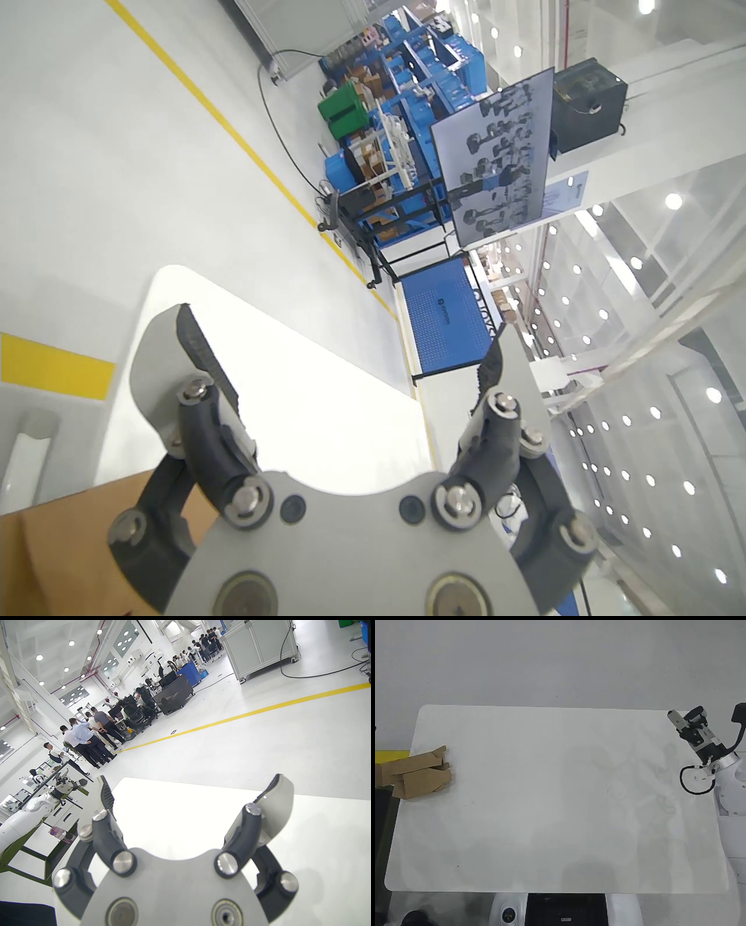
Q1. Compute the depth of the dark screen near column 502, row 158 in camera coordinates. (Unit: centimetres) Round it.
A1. 207

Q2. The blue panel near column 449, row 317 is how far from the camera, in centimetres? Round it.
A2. 376

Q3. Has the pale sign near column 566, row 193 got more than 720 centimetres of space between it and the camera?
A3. No

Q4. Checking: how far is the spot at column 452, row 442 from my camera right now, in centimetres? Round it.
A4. 311

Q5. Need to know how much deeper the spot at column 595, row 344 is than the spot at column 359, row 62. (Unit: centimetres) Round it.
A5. 71

